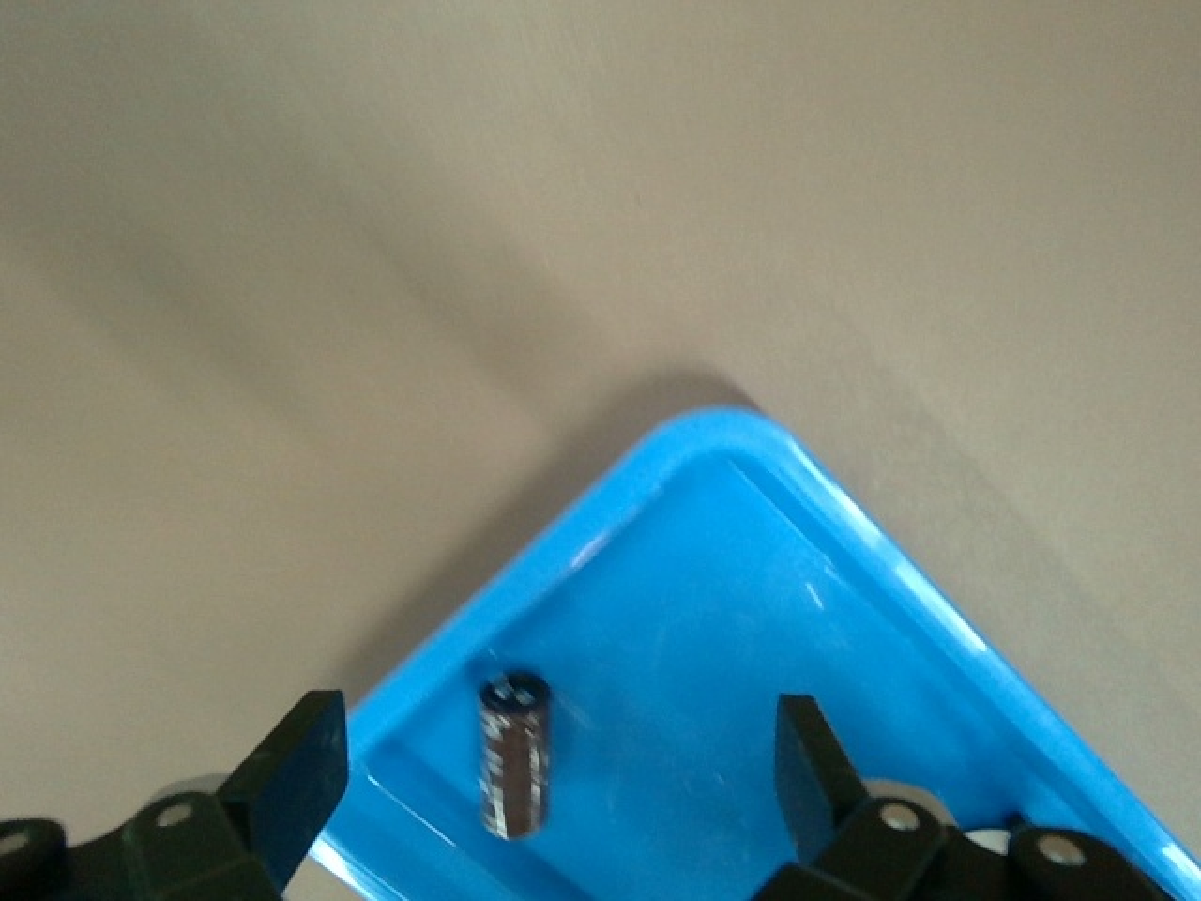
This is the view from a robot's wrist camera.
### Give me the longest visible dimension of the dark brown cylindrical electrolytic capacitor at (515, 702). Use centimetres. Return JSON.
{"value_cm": 7.1}

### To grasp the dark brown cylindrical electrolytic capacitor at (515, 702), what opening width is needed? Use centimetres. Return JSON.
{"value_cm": 2.7}

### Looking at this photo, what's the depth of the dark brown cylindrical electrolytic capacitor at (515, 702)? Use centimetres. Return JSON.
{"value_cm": 29.1}

